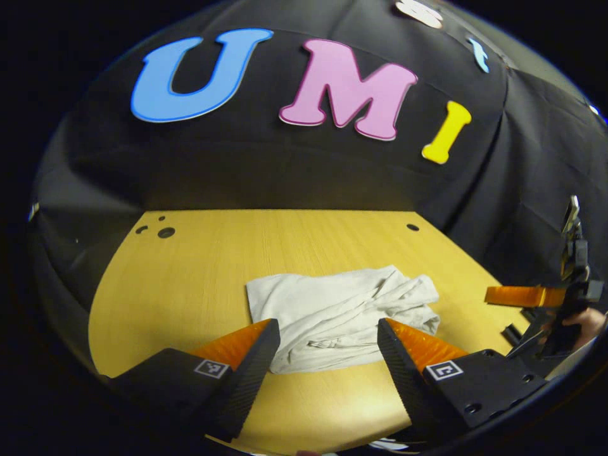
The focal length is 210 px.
### Not the pixel distance, the real one: how far is the spot at [437, 176] from the spot at [178, 187]? Report lengths in centimetres.
87.2

### The spot at [178, 187]: less than 30 centimeters from camera? Reply YES or NO.
NO

### Compute the depth of the spot at [485, 310] in camera coordinates. Report lengths in centimetres.
33.3

### Does the spot at [248, 87] or the spot at [310, 101] sit farther from the camera?
spot at [310, 101]

### depth from camera for the spot at [195, 305]
Report lengths in centimetres.
31.2

### Estimate the camera's range to the spot at [437, 176]. Report lengths in centimetres.
62.3

### Give an estimate of the distance between the spot at [475, 313] and the spot at [248, 87]. Report lengths in centimetres.
79.4

